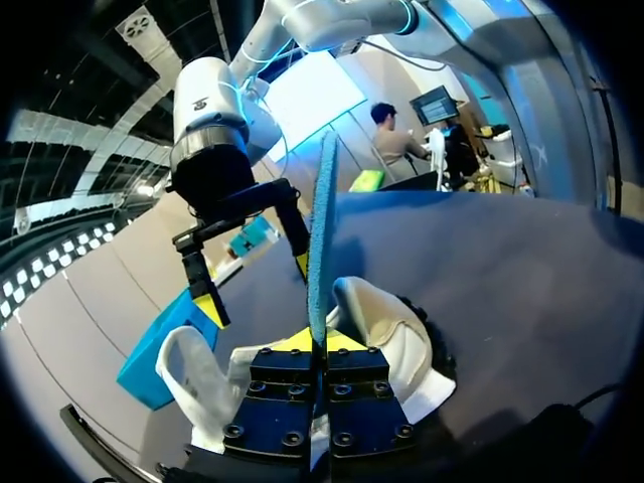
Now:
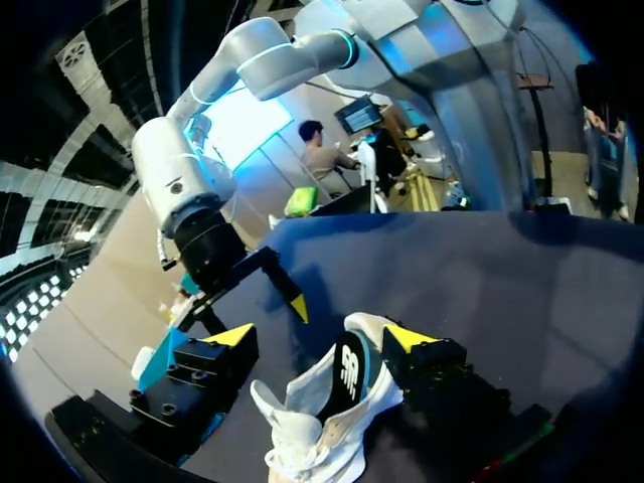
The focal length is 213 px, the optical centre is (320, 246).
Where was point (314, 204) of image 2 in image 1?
[379, 187]
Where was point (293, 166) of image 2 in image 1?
[363, 148]
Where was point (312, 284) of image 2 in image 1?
[348, 258]
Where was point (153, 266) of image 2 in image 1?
hidden
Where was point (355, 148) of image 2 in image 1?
[428, 138]
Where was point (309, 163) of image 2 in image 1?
[379, 146]
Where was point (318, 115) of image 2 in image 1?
[393, 100]
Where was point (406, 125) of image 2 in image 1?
[481, 123]
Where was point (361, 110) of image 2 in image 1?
[437, 101]
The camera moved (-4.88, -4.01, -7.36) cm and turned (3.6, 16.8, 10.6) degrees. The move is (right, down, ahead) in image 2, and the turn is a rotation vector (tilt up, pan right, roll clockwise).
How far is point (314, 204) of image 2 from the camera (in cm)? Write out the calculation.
In image 1: (379, 187)
Lens distortion: small
With the camera's turn undone = (379, 187) rotated by (-3.6, -16.8, -10.6) degrees = (305, 199)
Shift in x = 305 - 314 = -9 px, too small to triangulate
Depth ≈ 192.4 cm
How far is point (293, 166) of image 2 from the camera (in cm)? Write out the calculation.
In image 1: (363, 148)
Lens distortion: too large to triangulate
Depth ≈ 210.0 cm
